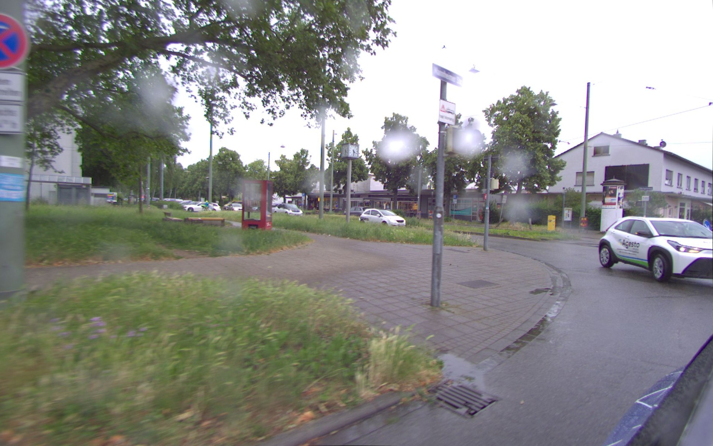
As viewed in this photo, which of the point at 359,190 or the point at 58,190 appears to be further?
the point at 359,190

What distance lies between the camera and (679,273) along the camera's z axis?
8.35 metres

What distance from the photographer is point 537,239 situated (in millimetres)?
19424

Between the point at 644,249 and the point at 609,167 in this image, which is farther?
the point at 609,167

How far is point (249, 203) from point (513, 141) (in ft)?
83.3

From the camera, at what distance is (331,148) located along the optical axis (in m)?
56.2

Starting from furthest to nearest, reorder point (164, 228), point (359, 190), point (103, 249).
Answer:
point (359, 190) > point (164, 228) > point (103, 249)

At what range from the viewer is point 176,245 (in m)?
10.4

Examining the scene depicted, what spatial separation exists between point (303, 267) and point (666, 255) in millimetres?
8401

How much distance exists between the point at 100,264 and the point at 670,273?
40.8 ft

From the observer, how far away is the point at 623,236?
34.3ft

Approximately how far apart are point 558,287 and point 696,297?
89.0 inches

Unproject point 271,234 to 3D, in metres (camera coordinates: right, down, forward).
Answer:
(-2.50, 0.46, 11.43)

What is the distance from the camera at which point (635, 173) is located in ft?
115

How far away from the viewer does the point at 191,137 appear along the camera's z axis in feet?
87.1

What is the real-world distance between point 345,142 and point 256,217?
7.92 meters

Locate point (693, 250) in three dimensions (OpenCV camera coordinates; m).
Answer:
(7.55, 0.67, 8.15)

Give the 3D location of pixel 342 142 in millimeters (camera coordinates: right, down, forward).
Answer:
(-519, -4230, 21329)

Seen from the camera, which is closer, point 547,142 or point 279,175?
point 547,142

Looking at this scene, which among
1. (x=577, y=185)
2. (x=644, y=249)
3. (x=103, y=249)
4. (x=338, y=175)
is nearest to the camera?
(x=103, y=249)

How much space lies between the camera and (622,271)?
10.0 m

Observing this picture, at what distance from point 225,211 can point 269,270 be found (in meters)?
28.2

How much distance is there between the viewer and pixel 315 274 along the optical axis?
769 cm
